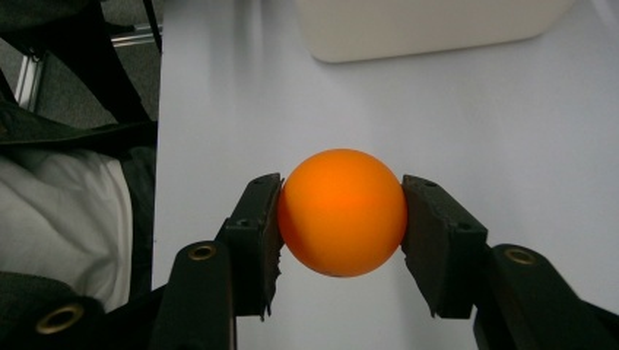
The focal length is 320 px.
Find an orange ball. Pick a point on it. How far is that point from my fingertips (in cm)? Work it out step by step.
Where the fingertips would meet: at (334, 193), depth ~ 11.2 cm
Orange ball: at (342, 215), depth ~ 8.0 cm
Ahead = object depth - fingertip depth = 8.0 - 11.2 = -3.2 cm
Right of the fingertips ~ 0.0 cm
Down from the fingertips ~ 0.4 cm
Total distance = sqrt(ahead**2 + right**2 + down**2) = sqrt((-3.2)**2 + 0.0**2 + 0.4**2) = 3.2 cm
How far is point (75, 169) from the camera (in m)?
0.401
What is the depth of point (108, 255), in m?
0.359
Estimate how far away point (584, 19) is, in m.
0.312
